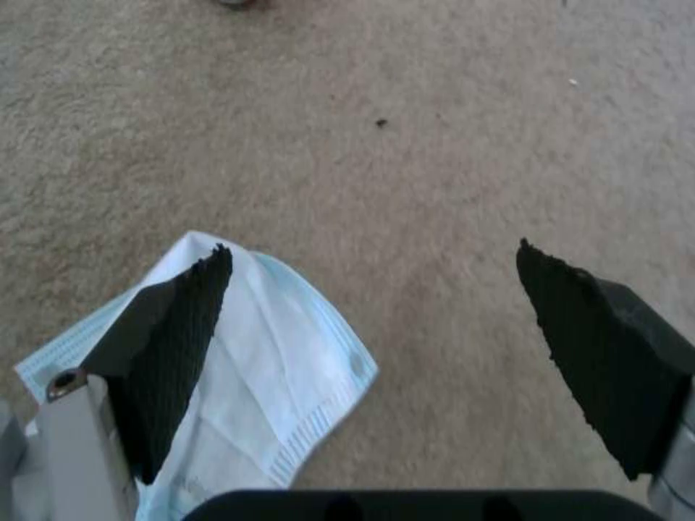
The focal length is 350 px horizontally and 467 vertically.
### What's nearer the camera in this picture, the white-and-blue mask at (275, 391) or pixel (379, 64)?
the white-and-blue mask at (275, 391)

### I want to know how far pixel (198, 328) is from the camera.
99 mm

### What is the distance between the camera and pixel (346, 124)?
209 mm

